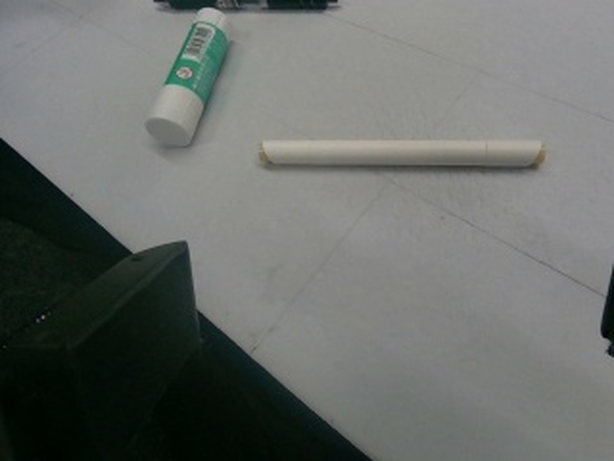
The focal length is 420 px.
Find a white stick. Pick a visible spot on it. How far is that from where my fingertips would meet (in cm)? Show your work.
Where the fingertips would meet: pixel (392, 262), depth ≈ 11.2 cm
White stick: pixel (401, 152), depth ≈ 21.3 cm
Forward = object depth - fingertip depth = 21.3 - 11.2 = 10.1 cm
Right of the fingertips ≈ 1.3 cm
Down from the fingertips ≈ -4.8 cm
Straight-line distance = √(forward² + right² + down²) = √(10.1² + 1.3² + (-4.8)²) = 11.3 cm
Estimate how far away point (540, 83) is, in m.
0.234
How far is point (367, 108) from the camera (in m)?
0.243
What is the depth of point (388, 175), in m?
0.218
